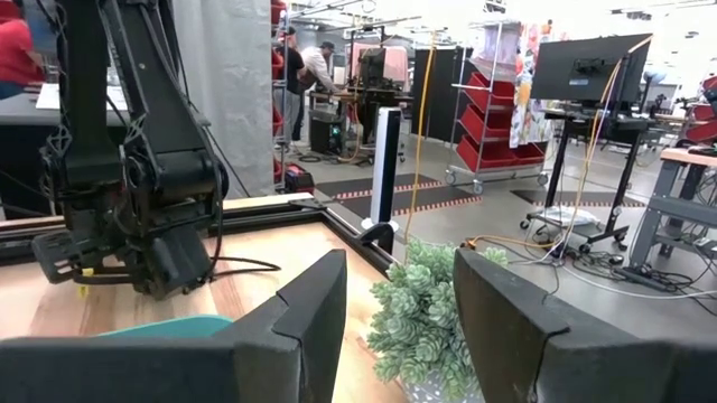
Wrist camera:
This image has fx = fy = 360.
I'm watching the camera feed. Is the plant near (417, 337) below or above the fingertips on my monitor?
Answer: Below.
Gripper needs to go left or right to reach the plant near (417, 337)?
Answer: Right.
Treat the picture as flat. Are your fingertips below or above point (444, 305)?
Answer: Above.
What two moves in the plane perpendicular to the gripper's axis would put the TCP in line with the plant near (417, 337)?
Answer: Right: 1 in, then down: 5 in.
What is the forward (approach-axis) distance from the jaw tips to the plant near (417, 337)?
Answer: 5 in.
